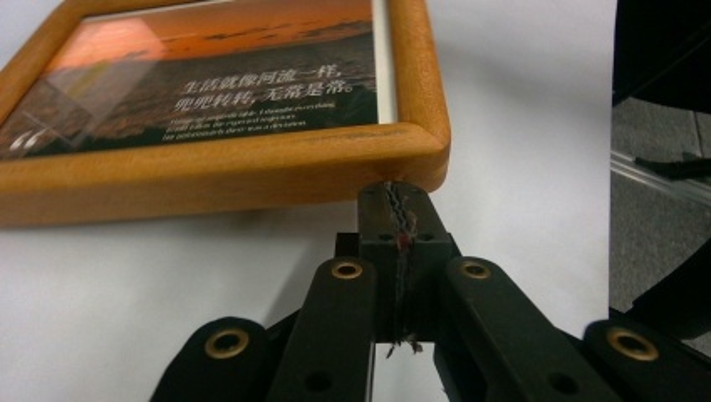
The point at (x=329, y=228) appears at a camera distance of 15 cm.
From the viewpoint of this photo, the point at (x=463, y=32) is 25 cm away.
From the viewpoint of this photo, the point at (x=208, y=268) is 13 cm away.
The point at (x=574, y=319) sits 14 cm from the camera.
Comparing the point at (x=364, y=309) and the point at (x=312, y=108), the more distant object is the point at (x=312, y=108).
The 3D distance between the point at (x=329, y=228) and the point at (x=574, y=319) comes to 10 cm.
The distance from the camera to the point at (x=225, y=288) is 13 cm.
